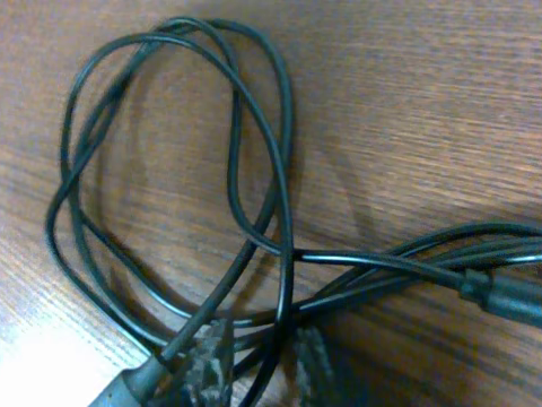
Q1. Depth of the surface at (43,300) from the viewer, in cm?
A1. Approx. 14.7 cm.

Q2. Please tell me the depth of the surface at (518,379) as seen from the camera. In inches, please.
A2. Approx. 3.1 in.

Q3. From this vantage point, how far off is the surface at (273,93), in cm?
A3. Approx. 13.1 cm.

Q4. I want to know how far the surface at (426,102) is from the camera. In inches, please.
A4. Approx. 4.2 in.

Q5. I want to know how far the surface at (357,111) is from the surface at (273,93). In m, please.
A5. Approx. 0.032 m.

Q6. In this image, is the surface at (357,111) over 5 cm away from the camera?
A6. Yes.

